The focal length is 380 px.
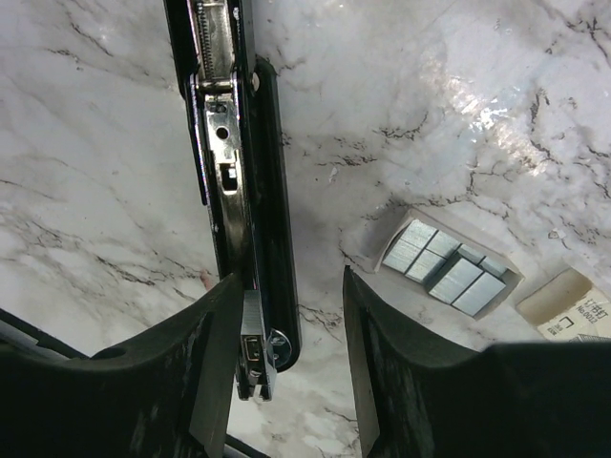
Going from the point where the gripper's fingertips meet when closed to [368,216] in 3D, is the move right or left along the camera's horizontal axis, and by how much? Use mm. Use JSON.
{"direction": "right", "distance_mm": 32}

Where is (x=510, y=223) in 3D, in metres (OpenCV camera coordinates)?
(0.088, -0.003, 0.163)

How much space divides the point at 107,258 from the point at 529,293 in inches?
8.09

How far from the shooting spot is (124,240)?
7.04 inches

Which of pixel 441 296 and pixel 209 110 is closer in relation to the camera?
pixel 209 110

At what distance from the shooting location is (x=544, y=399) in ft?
0.102

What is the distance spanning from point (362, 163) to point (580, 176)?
9.0 centimetres

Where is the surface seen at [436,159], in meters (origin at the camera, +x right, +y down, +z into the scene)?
(0.053, -0.029, 0.153)

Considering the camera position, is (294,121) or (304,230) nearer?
(294,121)

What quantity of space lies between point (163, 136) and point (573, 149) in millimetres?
166

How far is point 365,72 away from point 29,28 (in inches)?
5.04

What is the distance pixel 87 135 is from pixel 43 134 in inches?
0.77

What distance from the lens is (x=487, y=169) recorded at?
0.503ft

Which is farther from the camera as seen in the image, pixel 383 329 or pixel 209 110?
pixel 209 110

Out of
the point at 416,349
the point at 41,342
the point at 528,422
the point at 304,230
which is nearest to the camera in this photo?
the point at 528,422

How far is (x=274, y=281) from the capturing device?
0.546 feet

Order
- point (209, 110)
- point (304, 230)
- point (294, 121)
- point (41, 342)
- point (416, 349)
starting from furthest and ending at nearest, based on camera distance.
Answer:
point (41, 342) > point (304, 230) > point (294, 121) > point (209, 110) > point (416, 349)

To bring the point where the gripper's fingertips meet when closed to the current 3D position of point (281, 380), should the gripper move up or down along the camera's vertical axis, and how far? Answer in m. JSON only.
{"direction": "down", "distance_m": 0.065}

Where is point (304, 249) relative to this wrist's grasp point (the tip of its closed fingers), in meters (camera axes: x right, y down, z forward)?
(0.004, -0.011, 0.026)

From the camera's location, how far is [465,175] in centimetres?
15.5

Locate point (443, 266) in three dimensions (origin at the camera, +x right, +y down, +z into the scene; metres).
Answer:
(0.060, 0.016, 0.165)

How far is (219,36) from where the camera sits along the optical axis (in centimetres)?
11.7

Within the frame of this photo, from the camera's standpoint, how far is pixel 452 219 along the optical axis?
0.164 m

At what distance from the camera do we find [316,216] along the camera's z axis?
16.7 centimetres

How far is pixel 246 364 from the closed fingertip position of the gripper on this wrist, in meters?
0.044

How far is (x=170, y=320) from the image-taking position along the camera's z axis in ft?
0.319

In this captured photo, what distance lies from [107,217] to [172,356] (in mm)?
126
